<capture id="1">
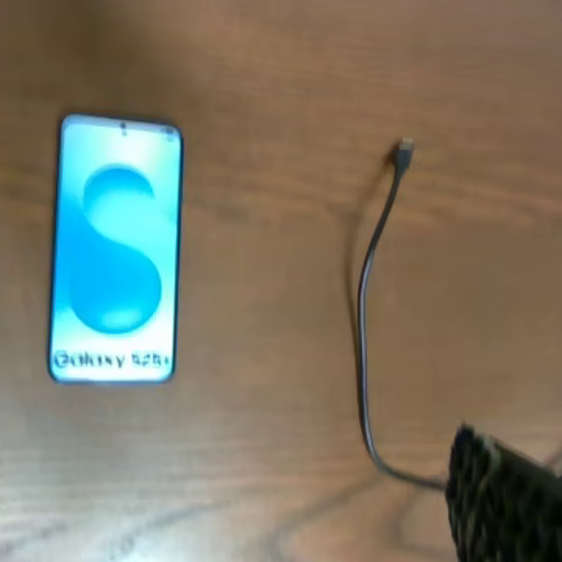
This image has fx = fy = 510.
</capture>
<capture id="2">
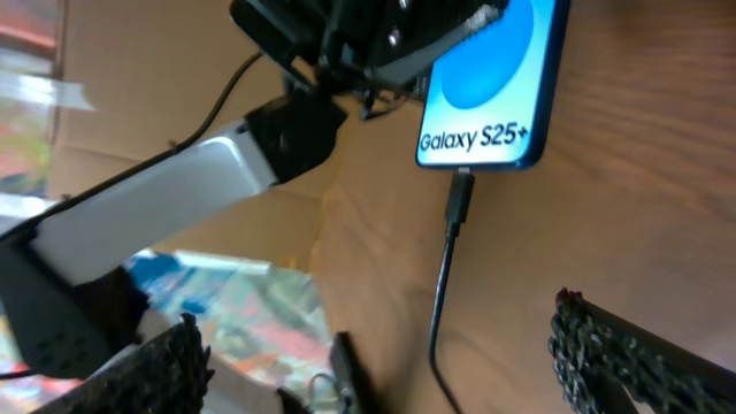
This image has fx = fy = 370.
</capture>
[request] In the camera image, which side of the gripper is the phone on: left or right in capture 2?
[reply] right
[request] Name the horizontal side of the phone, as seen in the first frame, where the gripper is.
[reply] right
